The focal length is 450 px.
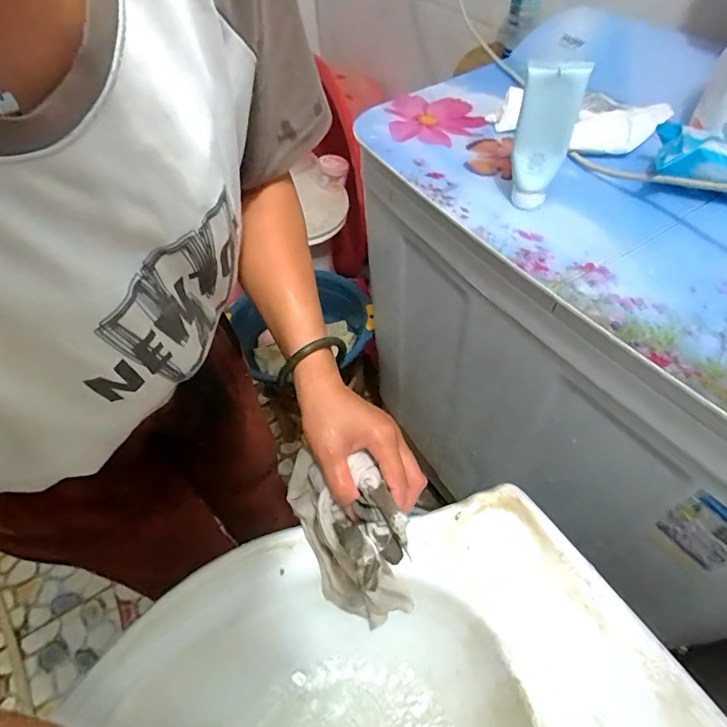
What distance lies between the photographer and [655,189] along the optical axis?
1.754 feet

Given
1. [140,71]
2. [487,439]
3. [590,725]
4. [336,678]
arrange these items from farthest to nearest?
[487,439], [336,678], [590,725], [140,71]

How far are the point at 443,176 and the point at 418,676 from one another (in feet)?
1.904

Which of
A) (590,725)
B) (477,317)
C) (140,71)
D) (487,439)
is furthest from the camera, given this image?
(487,439)

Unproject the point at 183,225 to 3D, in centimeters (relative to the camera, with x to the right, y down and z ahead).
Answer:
(-10.5, -8.1, 26.5)

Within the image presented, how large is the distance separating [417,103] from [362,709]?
81.6 cm

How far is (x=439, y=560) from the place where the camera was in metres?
0.437

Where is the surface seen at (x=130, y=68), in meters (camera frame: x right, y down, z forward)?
(-0.110, -0.139, 0.214)

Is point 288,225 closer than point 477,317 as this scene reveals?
Yes

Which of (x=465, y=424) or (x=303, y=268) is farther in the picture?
(x=465, y=424)

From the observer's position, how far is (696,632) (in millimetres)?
571

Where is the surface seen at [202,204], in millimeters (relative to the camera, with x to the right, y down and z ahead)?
(-96, -95, 271)

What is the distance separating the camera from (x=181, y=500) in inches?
27.10

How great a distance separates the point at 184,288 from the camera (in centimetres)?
30.5

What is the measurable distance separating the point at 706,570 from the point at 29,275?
645mm

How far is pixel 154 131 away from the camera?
9.11 inches

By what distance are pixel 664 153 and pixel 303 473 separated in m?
0.524

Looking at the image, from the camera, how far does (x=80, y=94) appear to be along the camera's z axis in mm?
199

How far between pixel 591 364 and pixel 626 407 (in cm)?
5.6

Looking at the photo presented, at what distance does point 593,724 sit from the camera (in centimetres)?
35.7

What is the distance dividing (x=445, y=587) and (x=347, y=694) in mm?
157

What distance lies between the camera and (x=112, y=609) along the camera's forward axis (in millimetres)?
1132

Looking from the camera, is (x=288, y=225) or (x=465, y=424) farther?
(x=465, y=424)
